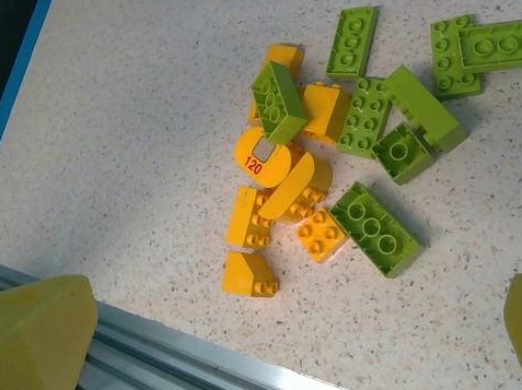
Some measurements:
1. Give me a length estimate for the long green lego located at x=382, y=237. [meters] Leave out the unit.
0.066
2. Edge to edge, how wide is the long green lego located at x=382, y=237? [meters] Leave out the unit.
0.031
